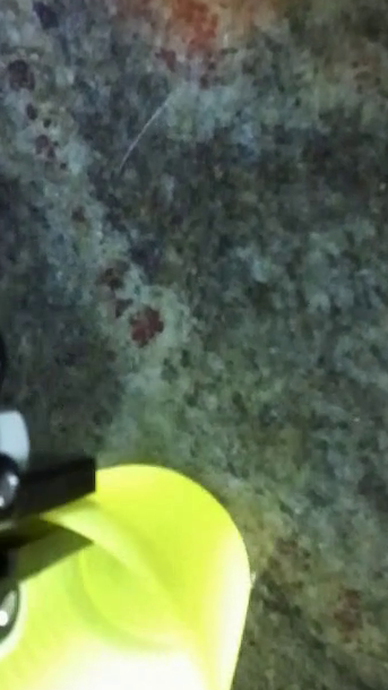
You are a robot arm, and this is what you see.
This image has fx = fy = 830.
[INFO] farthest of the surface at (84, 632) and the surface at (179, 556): the surface at (84, 632)
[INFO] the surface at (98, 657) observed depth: 0.213 meters
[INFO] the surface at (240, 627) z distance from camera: 0.223 meters
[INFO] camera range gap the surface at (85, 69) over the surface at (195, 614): 0.052 meters
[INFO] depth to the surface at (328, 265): 0.211 meters
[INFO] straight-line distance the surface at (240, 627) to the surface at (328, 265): 0.099 meters
